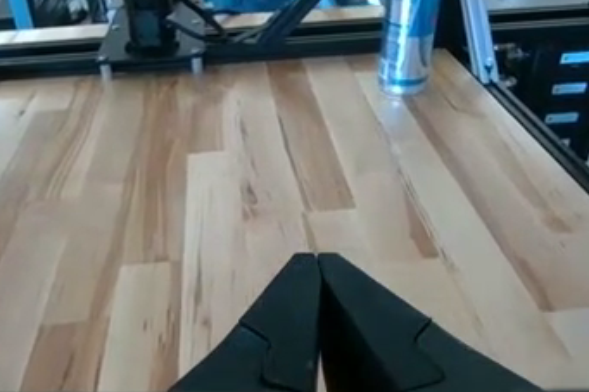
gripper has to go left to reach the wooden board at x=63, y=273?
Yep.
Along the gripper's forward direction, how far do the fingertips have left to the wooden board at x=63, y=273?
9.6 in.
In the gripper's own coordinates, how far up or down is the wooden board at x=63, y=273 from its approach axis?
Down by 5.3 in.
